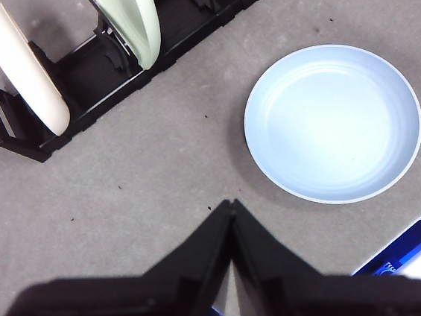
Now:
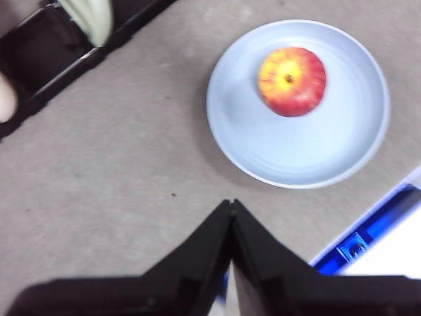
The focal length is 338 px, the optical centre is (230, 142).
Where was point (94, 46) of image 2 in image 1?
[142, 69]
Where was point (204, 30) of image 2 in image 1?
[242, 55]
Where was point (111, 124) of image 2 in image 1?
[153, 139]
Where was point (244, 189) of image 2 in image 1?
[278, 204]
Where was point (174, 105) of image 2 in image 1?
[212, 123]
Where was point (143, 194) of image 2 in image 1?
[180, 206]
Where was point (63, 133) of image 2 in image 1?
[109, 148]
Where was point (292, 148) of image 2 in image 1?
[326, 166]
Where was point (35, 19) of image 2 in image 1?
[89, 44]
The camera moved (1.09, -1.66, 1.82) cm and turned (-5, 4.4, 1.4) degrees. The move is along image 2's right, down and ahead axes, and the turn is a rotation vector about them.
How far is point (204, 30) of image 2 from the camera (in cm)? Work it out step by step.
In image 1: (242, 55)
Lens distortion: small
Without the rotation = (242, 55) rotated by (5, -4.4, -1.4) degrees = (213, 23)
Parallax in x = 213 - 204 = 9 px, too small to triangulate
Depth ≈ 44.6 cm
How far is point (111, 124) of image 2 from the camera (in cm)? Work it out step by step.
In image 1: (153, 139)
Lens distortion: small
Without the rotation = (153, 139) rotated by (5, -4.4, -1.4) degrees = (124, 111)
Parallax in x = 124 - 111 = 13 px
Pixels from centre = 124 - 230 = -106 px
Depth = (focal length · move right - pixels from centre · move ahead) / parallax = (338 · 1.09 - (-106) · 1.82) / 13 = (368.42 - (-192.92)) / 13 = 561.34 / 13 = 43.2 cm
